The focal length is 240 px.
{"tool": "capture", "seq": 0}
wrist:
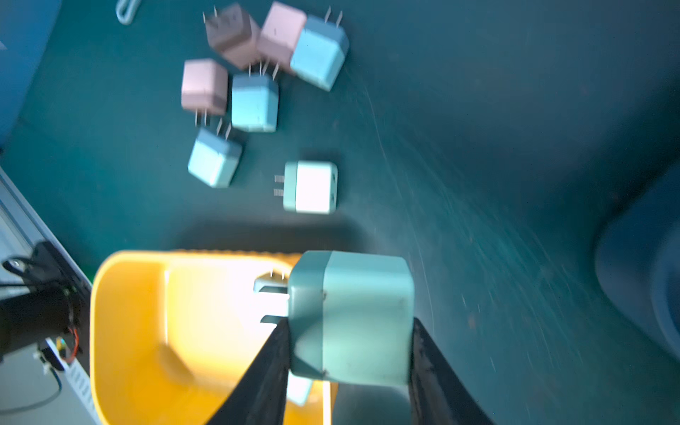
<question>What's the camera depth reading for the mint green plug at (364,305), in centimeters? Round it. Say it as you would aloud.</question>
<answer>Eight centimetres</answer>
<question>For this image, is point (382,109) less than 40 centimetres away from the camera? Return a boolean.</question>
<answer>True</answer>
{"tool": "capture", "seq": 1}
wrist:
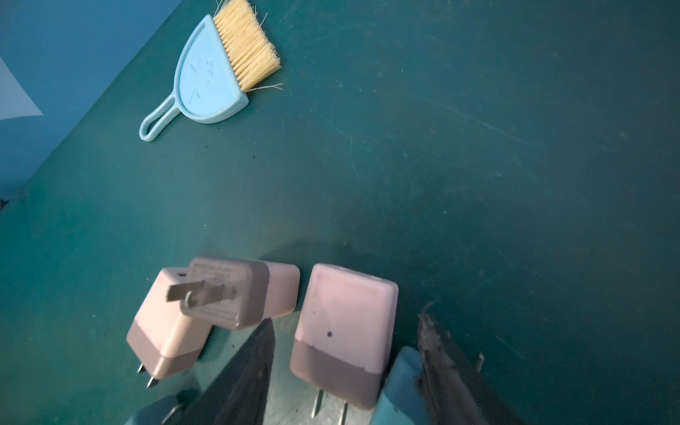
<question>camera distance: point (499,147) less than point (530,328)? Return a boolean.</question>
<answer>False</answer>
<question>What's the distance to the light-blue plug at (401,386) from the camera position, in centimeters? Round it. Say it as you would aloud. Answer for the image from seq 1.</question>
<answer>Nine centimetres</answer>
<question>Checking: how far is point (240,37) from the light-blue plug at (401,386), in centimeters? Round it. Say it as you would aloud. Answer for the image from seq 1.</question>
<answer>Twenty-six centimetres</answer>
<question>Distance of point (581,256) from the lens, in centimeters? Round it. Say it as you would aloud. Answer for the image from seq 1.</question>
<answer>Ten centimetres</answer>
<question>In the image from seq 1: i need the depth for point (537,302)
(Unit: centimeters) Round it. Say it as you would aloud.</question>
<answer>Ten centimetres</answer>
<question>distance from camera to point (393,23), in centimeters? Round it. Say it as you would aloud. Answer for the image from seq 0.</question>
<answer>Twenty-two centimetres</answer>
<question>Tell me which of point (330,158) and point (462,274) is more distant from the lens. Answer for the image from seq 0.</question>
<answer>Point (330,158)</answer>
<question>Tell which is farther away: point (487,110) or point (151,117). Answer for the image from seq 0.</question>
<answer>Point (151,117)</answer>
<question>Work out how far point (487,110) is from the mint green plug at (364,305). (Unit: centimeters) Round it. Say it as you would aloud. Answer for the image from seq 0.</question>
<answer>Twenty centimetres</answer>
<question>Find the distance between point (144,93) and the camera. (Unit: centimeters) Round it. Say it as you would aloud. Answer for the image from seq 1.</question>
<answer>Twenty-seven centimetres</answer>
